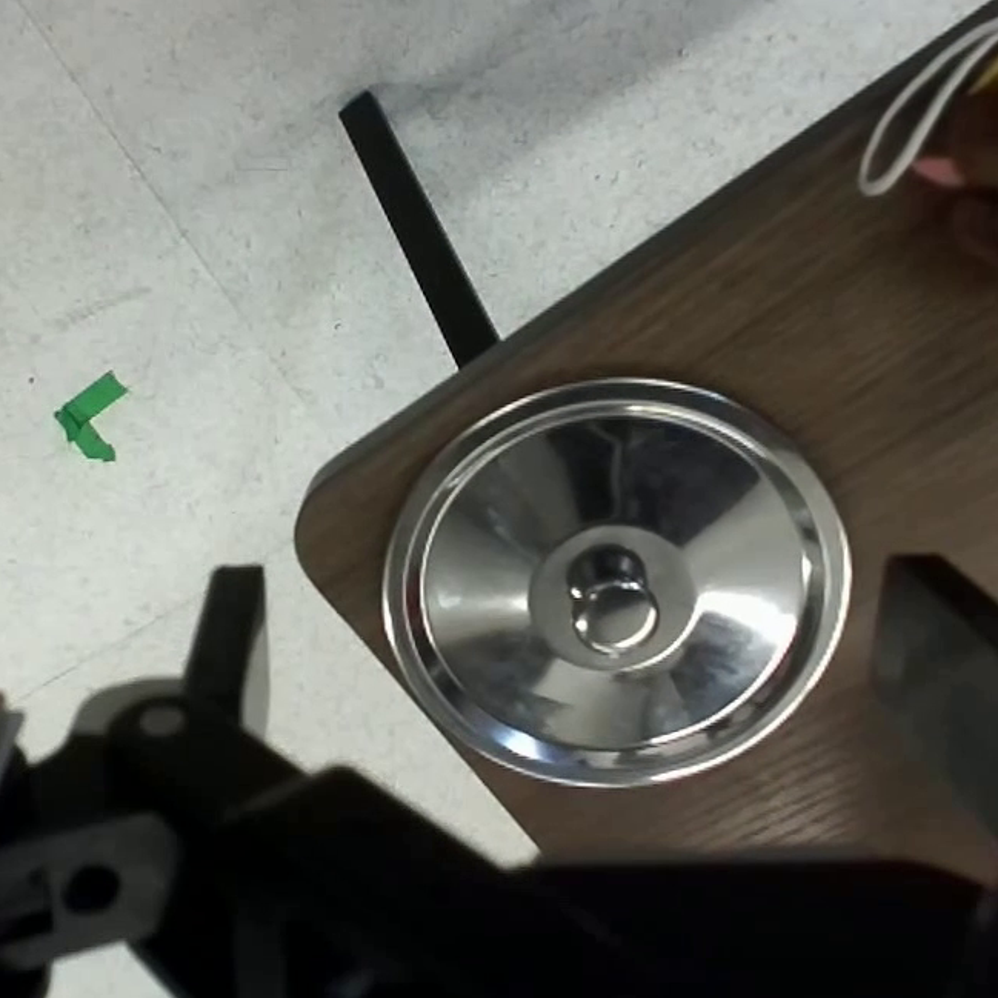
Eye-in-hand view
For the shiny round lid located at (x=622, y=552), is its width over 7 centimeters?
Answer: yep
